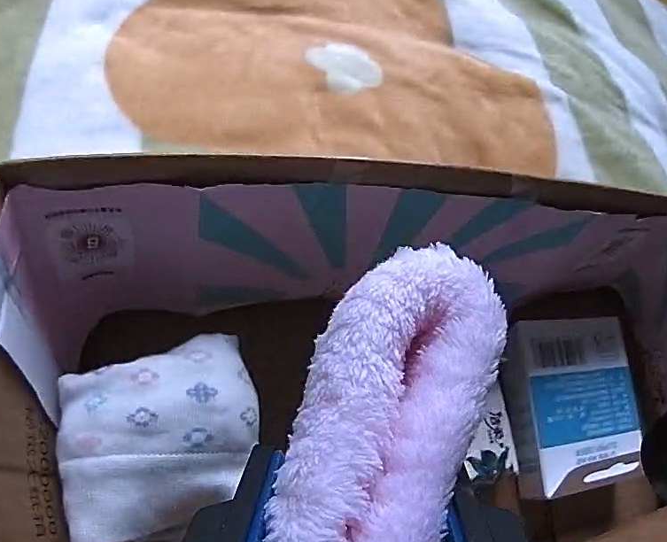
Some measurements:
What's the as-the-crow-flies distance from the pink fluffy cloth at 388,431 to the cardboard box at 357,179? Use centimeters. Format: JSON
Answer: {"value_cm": 11}
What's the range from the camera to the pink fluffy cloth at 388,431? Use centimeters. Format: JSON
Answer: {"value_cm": 9}
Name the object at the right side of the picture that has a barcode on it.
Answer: a small white and blue box
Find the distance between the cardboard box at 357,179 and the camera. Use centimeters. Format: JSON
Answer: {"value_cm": 18}
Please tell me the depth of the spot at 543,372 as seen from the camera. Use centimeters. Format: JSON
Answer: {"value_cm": 26}
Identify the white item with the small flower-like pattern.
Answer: a folded piece of fabric
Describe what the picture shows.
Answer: A gripper holds a fluffy pink cloth over an open cardboard box containing a folded patterned fabric item and a small product box, with an orange, green and white blanket behind it.
